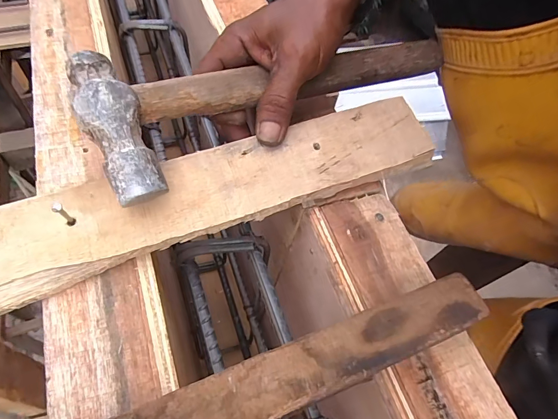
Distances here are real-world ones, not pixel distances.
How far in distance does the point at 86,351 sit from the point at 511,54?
0.363 metres

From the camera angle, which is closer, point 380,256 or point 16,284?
point 16,284

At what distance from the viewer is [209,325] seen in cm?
27.4

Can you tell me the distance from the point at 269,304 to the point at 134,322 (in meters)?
0.103

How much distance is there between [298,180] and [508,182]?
26.3cm

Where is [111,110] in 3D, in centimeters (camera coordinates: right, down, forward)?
(-9.7, -5.7, 20.5)

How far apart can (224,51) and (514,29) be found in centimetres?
21.3

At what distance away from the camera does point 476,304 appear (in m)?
0.219

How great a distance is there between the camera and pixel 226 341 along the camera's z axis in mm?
589

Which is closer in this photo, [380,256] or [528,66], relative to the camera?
[380,256]

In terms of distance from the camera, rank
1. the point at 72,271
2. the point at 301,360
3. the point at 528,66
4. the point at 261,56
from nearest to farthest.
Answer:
the point at 301,360, the point at 72,271, the point at 261,56, the point at 528,66

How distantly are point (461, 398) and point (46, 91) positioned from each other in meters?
0.381

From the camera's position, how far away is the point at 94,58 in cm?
21.1

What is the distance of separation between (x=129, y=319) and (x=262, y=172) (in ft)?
0.419

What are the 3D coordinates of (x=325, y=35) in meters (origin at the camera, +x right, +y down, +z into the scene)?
(0.031, -0.117, 0.249)

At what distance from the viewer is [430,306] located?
21.5 cm

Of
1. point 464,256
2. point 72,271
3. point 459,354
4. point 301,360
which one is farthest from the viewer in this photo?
point 464,256

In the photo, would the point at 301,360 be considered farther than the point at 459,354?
No

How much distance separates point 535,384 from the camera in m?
0.236

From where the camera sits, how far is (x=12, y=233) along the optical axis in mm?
208

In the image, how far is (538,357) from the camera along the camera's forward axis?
244mm

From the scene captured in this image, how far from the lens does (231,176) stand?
250 mm

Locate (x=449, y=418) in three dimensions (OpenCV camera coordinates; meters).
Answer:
(0.096, 0.118, 0.215)
